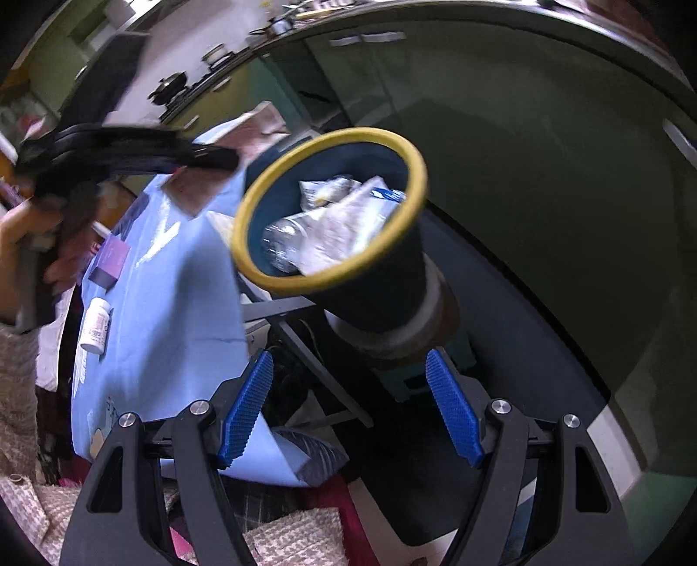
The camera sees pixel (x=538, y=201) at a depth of 404 millimetres.
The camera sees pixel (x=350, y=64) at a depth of 591 millimetres.
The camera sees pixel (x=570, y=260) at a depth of 409 millimetres.
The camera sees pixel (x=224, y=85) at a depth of 1228 millimetres.
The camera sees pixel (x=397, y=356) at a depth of 469 millimetres.
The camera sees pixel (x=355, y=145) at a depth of 318 millimetres.
